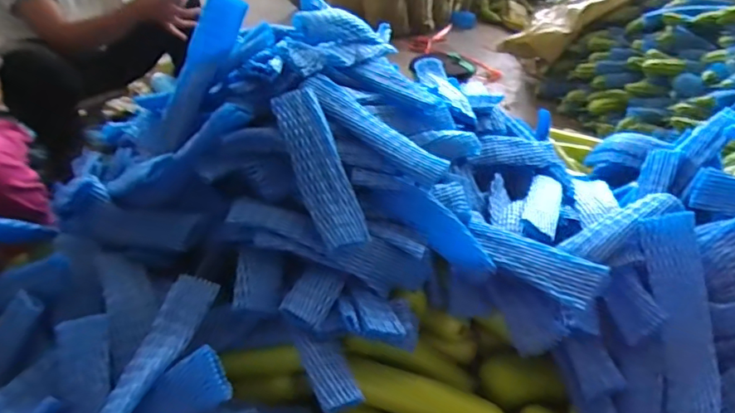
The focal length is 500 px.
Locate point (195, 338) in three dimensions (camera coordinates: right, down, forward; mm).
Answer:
(-187, 144, 549)

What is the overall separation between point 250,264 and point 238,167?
0.131 meters

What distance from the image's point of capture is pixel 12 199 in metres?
0.719

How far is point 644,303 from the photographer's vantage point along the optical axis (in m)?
0.636

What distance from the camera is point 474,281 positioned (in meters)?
0.681

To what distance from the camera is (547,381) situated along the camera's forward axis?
729 mm

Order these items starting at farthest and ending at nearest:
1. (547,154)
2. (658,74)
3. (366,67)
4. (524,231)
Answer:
1. (658,74)
2. (547,154)
3. (366,67)
4. (524,231)

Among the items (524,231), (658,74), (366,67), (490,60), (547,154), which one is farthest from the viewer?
(490,60)

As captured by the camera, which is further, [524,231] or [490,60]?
[490,60]

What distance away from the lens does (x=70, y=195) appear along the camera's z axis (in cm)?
67.6

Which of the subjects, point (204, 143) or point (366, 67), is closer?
point (204, 143)

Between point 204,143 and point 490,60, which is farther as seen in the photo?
point 490,60

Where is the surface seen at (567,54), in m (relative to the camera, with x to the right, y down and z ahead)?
(0.717, -0.547, 1.814)

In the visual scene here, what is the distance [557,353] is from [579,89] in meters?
1.359

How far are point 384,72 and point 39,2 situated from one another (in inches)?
36.76

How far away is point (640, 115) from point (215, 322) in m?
1.338

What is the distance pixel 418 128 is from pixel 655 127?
938mm

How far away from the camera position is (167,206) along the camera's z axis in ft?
2.219

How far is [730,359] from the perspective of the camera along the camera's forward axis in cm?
58.6

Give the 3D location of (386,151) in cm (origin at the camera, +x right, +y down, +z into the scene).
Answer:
(2.6, -7.4, 67.5)

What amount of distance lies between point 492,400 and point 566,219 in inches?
11.53

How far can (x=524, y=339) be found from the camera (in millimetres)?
666

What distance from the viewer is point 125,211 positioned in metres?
0.661
